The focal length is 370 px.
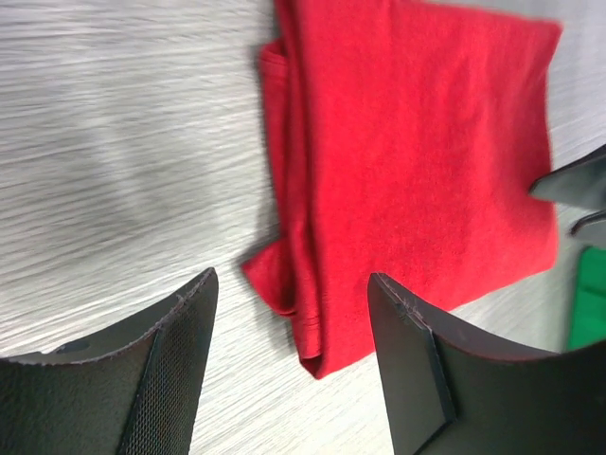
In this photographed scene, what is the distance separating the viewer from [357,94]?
19.9 centimetres

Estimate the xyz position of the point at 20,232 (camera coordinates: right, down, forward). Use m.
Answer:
(-0.109, 0.001, 0.141)

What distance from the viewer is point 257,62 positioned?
18.2cm

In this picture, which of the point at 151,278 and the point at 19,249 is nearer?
the point at 19,249

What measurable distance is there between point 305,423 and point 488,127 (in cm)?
24.4

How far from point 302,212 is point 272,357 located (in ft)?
0.312

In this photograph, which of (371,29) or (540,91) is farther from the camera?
(540,91)

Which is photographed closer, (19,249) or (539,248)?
(19,249)

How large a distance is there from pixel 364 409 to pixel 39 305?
0.243 meters

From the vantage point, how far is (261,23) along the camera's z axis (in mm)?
179

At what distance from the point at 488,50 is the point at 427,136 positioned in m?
0.082

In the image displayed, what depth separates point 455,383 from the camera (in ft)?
0.223

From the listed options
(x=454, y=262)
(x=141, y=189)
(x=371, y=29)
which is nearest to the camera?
(x=141, y=189)

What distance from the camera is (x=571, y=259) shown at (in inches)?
19.48

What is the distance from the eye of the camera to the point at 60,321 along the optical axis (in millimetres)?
155

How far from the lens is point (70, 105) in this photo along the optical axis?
0.142 meters

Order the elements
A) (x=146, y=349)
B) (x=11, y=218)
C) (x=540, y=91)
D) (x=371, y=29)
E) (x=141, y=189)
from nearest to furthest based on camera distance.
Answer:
(x=146, y=349), (x=11, y=218), (x=141, y=189), (x=371, y=29), (x=540, y=91)

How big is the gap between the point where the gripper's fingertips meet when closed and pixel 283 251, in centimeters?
5.5

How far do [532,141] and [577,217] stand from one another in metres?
0.255

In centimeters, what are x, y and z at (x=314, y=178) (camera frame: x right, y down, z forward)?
(0.6, -2.6, 19.2)

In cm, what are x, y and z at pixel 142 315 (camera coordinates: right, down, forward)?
(-4.2, 2.2, 9.5)

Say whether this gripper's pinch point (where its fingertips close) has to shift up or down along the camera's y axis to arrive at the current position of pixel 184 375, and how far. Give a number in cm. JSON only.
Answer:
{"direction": "down", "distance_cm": 2.3}

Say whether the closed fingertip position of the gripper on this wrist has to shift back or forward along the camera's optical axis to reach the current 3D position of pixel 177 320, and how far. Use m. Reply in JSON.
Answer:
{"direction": "back", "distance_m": 0.052}

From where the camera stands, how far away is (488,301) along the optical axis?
38.4 centimetres

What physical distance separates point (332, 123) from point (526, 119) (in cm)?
18.7

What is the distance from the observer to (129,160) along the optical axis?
0.158m

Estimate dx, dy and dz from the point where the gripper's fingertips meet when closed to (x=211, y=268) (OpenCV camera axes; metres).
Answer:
(-0.034, -0.002, 0.001)
